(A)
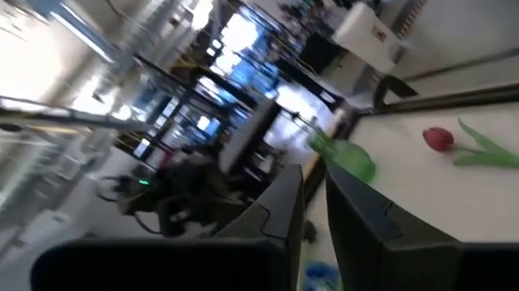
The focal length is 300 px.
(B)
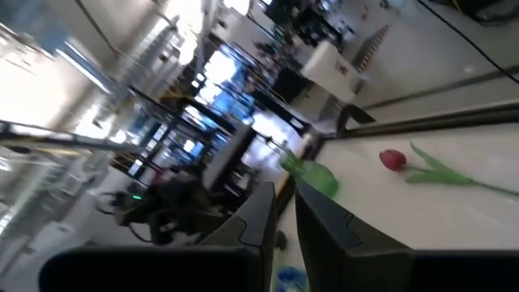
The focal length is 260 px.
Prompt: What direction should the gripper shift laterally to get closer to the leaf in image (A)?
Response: right

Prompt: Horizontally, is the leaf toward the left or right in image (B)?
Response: right

